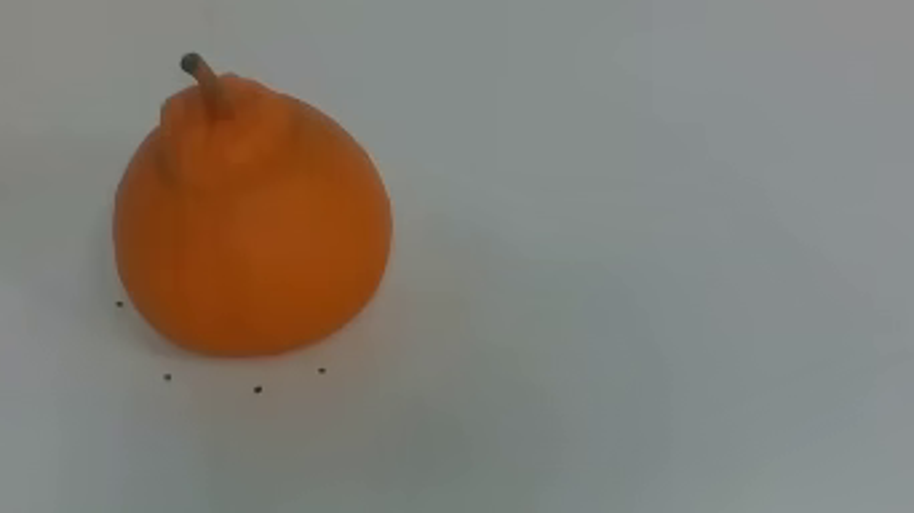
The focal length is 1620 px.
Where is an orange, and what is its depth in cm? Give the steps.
Location: (252, 223)
Edges: (130, 169), (376, 292)
Apparent span = sqrt((376 - 130)^2 + (292 - 169)^2) = 275 px
Real span ≈ 8.3 cm
Depth = focal length * real span / apparent span = 1620 * 8.3 / 275 = 48.9 cm
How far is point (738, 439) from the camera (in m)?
0.492
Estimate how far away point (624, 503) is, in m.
0.475
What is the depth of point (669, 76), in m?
0.617
